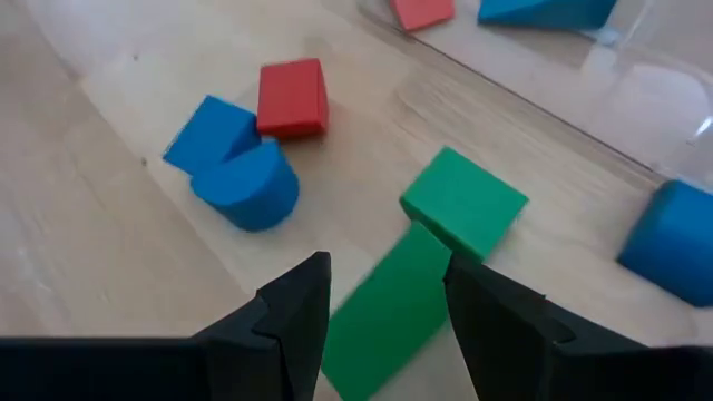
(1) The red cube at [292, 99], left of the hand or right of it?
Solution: Left.
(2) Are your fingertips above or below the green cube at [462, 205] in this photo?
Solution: The fingertips appear below the green cube at [462, 205] in the photo.
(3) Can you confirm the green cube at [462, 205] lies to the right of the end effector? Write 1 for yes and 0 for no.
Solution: 1
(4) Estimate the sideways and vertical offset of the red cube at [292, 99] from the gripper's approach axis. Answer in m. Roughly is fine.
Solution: It's 0.04 m left and 0.04 m up.
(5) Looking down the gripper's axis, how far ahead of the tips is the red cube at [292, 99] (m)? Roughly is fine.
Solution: 0.08 m more.
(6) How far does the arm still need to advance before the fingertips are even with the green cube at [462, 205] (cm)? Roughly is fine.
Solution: 3 cm.
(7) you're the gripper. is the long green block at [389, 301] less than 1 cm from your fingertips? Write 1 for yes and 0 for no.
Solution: 0
